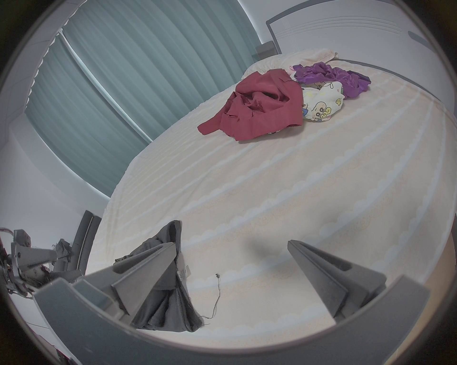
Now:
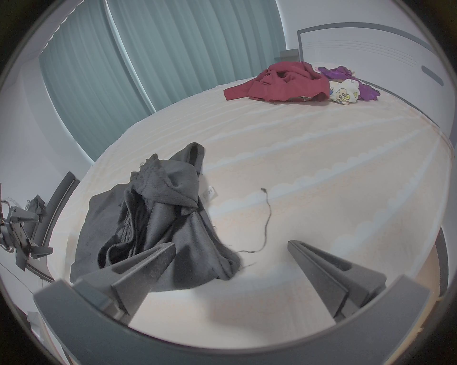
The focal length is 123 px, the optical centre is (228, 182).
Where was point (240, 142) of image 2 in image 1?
[206, 216]
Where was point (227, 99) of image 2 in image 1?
[203, 134]
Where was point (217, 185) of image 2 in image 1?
[190, 264]
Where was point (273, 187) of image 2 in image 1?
[224, 273]
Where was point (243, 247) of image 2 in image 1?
[203, 314]
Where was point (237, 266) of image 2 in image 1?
[197, 326]
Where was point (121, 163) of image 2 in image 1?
[127, 218]
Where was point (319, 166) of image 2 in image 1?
[266, 252]
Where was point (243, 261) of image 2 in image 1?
[203, 321]
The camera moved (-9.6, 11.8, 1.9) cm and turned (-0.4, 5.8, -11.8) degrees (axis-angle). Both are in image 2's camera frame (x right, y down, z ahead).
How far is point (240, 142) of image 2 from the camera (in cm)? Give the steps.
Match in image 1: (206, 216)
Lens distortion: small
Without the rotation = (206, 216) rotated by (0.4, -5.8, 11.8) degrees = (186, 209)
Disparity in y = 209 - 142 = 67 px
Pixels from centre = 209 - 182 = 27 px
Depth = (focal length * move down - pixels from centre * move ahead) / disparity = (123 * 11.8 - 27 * 1.9) / 67 = (1451.4 - 51.3) / 67 = 1400.1 / 67 = 20.9 cm
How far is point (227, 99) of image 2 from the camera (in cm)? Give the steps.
Match in image 1: (203, 134)
Lens distortion: too large to triangulate
Depth ≈ 43.4 cm
